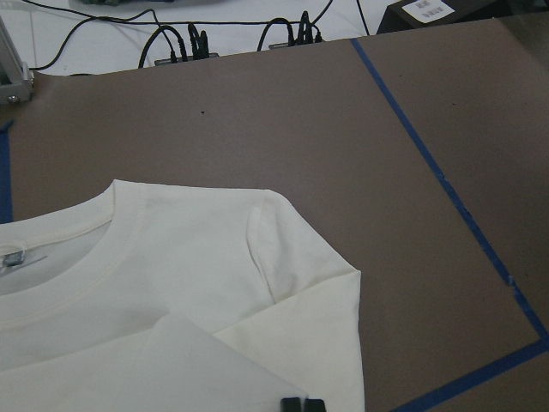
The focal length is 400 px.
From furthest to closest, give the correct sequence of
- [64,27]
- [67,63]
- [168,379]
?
[64,27]
[67,63]
[168,379]

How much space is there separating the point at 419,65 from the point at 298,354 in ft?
1.28

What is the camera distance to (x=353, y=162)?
40.9 cm

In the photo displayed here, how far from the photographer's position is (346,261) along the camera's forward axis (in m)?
0.35

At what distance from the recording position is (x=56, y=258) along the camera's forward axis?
1.042 feet

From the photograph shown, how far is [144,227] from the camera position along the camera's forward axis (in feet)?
1.12

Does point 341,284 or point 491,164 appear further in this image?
point 491,164

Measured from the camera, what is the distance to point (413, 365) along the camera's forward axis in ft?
1.02

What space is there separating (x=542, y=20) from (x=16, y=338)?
769 mm

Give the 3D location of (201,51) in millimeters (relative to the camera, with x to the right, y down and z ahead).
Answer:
(-98, -209, 531)

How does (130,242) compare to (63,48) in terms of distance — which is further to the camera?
(63,48)

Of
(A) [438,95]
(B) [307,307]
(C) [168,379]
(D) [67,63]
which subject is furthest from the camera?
(D) [67,63]

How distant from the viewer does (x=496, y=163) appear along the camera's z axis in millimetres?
434

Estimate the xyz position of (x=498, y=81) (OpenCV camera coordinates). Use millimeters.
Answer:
(286, -161, 508)

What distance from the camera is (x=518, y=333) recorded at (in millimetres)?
336

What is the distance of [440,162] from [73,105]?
0.38m

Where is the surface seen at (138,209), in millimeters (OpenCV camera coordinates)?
(-119, 1, 348)

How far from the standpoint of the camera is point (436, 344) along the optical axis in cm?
32.2

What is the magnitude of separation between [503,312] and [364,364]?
0.448 feet

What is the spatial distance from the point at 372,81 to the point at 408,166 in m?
0.13

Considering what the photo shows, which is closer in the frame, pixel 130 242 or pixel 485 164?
pixel 130 242

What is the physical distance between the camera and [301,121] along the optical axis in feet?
1.41

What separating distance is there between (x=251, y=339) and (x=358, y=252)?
122 millimetres
